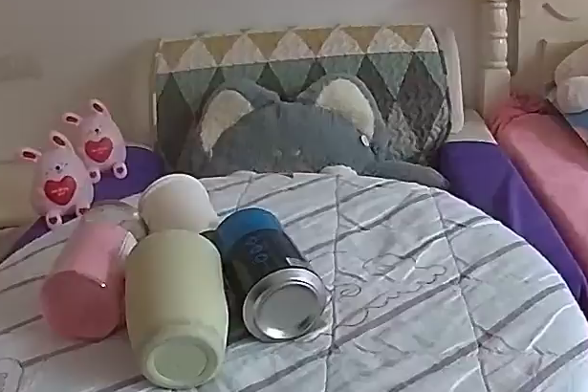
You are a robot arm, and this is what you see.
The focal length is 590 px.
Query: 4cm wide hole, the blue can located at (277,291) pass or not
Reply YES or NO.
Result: NO
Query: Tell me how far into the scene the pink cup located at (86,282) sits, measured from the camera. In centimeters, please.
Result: 44.3cm
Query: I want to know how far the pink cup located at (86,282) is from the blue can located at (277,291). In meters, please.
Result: 0.145m
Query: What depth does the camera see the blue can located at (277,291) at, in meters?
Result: 0.417m
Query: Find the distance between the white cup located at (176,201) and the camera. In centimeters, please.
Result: 54.4cm
